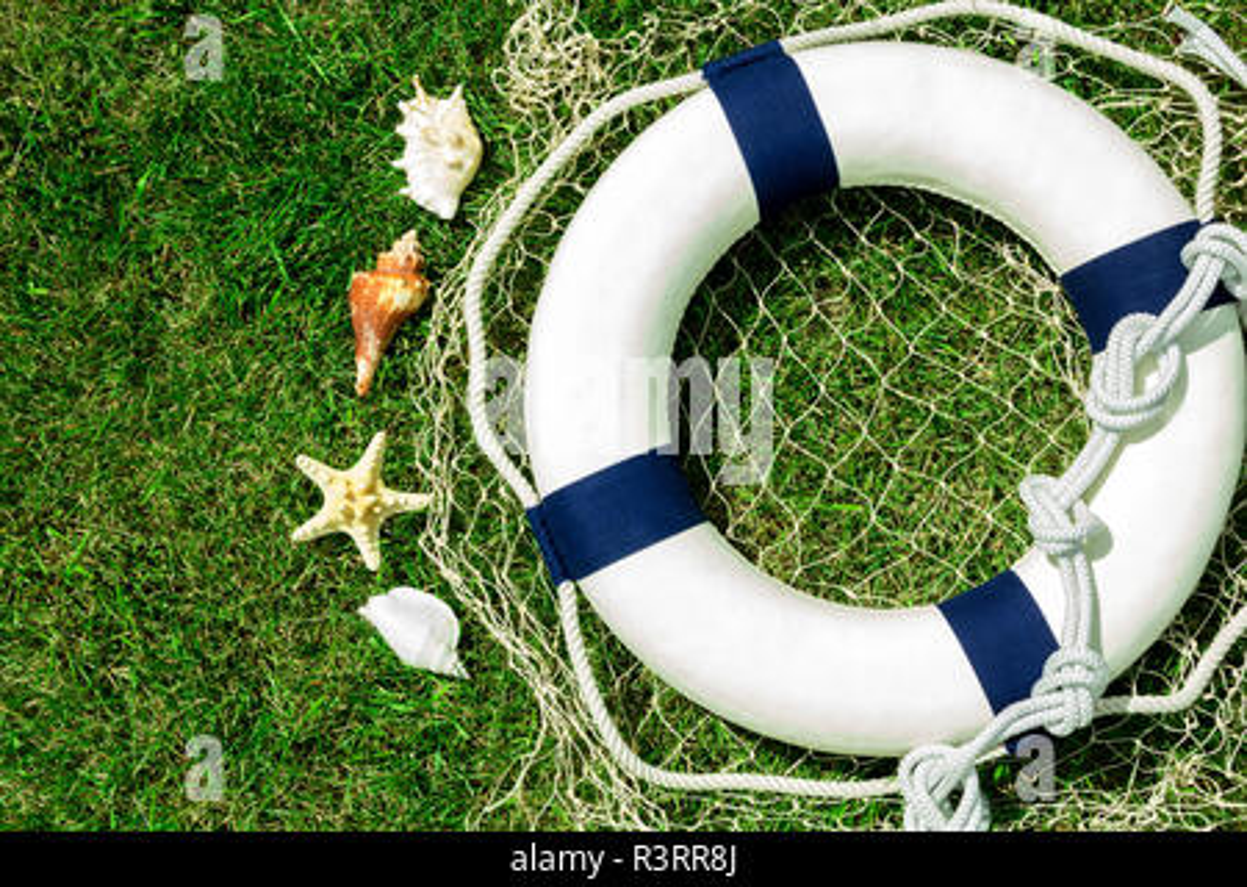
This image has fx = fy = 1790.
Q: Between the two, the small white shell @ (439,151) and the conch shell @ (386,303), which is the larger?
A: Comparing the small white shell @ (439,151) with the conch shell @ (386,303) by longest dimension, the larger is the conch shell.
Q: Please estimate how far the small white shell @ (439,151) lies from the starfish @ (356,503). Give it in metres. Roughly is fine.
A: The real-world distance between the small white shell @ (439,151) and the starfish @ (356,503) is approximately 0.3 meters.
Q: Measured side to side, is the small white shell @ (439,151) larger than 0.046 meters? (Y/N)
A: Y.
